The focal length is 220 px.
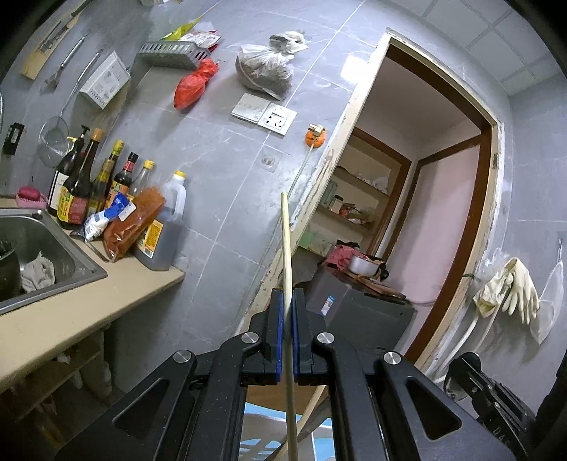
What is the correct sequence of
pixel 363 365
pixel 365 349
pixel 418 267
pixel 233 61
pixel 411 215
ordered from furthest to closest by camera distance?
pixel 411 215 > pixel 418 267 > pixel 365 349 > pixel 233 61 > pixel 363 365

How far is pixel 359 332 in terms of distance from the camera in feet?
3.205

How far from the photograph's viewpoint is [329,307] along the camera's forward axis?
3.334 ft

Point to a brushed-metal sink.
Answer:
(64, 258)

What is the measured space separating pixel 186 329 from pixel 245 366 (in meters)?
0.627

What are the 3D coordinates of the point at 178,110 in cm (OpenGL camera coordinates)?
(-32.9, 40.1, -53.0)

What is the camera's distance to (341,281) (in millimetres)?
1050

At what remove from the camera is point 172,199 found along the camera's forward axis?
476 mm

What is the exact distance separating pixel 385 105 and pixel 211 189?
181.7cm

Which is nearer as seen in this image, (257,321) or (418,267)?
(257,321)

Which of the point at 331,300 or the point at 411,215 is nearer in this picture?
the point at 331,300

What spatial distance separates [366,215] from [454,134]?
3.636 feet

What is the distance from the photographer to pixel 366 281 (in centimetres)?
116.3

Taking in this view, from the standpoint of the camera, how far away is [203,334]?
579 millimetres

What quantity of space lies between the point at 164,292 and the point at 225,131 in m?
0.499

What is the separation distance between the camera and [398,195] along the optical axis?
5.869ft

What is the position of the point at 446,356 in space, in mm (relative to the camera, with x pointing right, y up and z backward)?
(661, -479, -608)

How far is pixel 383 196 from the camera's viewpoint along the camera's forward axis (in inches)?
73.15
